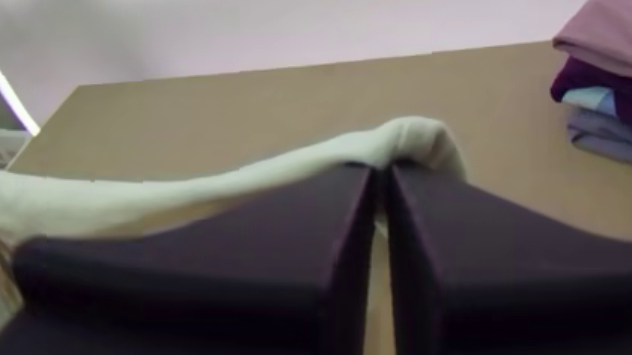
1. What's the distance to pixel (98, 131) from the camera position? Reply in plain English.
Pixel (98, 131) has a depth from the camera of 78.6 cm.
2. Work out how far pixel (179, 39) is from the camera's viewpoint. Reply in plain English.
The z-distance from the camera to pixel (179, 39) is 79.8 cm.
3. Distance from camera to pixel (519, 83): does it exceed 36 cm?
Yep
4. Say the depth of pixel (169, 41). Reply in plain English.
The range from the camera to pixel (169, 41) is 81.1 cm.
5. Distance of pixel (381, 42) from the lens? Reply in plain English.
As far as I can tell, pixel (381, 42) is 66.8 cm from the camera.
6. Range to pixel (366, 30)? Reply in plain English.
Pixel (366, 30) has a depth from the camera of 66.3 cm.
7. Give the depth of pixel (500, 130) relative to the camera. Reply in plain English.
The z-distance from the camera to pixel (500, 130) is 47.0 cm.
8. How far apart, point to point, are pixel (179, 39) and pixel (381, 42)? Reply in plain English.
The distance of pixel (179, 39) from pixel (381, 42) is about 33.9 cm.
